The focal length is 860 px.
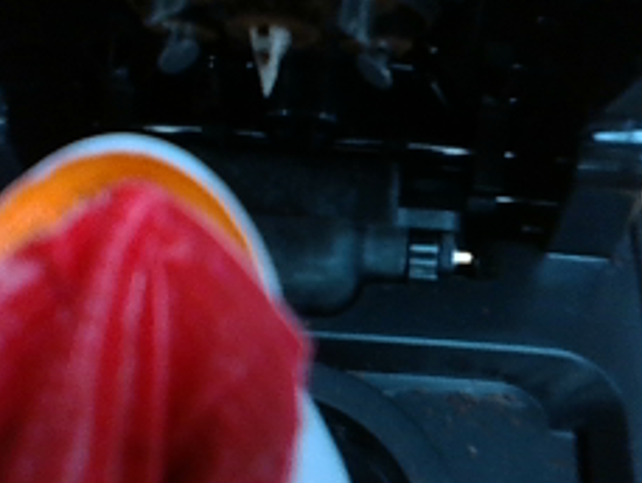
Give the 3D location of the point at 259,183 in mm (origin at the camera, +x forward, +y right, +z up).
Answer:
(112, -8, 8)

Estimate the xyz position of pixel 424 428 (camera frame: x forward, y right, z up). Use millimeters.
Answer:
(134, 16, -29)

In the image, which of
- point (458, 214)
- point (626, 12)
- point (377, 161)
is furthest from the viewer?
point (458, 214)

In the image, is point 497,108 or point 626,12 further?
point 497,108

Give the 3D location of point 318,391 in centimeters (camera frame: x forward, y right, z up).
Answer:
(12.8, 0.0, -2.2)

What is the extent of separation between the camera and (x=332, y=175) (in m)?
0.11

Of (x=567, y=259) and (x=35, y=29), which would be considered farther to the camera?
(x=567, y=259)

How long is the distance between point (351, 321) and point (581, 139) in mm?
44

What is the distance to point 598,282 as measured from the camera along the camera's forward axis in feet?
0.45

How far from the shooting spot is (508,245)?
0.14 metres

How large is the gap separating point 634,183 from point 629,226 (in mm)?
18

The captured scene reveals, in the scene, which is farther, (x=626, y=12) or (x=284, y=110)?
(x=284, y=110)

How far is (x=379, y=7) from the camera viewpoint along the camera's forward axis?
0.09 meters

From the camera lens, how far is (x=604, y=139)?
0.12m

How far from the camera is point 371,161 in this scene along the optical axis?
4.38 inches

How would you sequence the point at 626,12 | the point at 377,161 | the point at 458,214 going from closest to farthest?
the point at 626,12
the point at 377,161
the point at 458,214

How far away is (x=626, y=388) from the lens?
128 millimetres

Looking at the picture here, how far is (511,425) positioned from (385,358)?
0.02 meters

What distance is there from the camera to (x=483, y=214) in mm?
150

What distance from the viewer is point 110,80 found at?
14.6 cm

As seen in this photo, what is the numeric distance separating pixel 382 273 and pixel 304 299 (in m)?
0.01
